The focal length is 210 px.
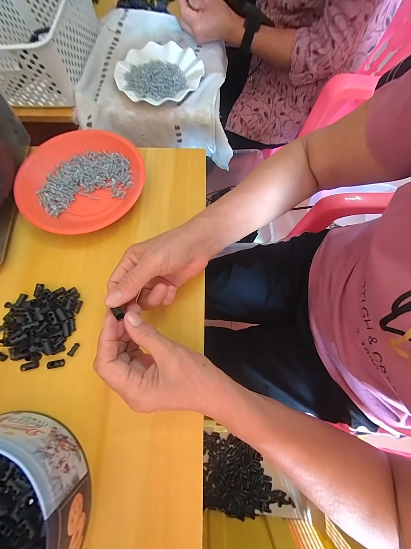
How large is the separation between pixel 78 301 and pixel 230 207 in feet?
0.80

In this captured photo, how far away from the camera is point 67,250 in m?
0.33

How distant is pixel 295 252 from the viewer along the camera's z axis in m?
0.48

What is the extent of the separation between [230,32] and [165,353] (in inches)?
26.34

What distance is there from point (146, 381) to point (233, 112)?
665 mm

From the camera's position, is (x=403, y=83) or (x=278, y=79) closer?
(x=403, y=83)

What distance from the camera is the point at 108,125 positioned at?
464 mm

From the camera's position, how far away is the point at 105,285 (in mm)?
312

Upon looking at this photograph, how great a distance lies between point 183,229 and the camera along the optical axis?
0.788ft

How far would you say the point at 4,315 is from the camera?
29.2 cm

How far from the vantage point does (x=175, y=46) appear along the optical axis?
482mm

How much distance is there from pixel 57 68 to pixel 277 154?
0.45 m

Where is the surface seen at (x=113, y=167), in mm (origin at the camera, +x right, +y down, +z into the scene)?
(-154, -180, 361)

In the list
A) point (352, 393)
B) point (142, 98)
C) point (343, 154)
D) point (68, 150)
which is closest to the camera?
point (343, 154)

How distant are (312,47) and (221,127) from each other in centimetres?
23.9

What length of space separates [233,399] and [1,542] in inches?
10.32

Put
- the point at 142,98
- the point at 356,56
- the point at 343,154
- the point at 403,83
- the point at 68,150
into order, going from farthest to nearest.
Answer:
the point at 356,56
the point at 142,98
the point at 68,150
the point at 343,154
the point at 403,83

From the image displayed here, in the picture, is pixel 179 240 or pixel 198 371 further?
pixel 179 240

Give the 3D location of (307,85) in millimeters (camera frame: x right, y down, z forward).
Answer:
(245, -452, 515)

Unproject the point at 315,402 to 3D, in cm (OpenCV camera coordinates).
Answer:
(18.3, 21.1, 35.6)

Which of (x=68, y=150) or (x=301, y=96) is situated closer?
(x=68, y=150)

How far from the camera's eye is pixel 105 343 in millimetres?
192

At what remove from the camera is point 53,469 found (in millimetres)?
204
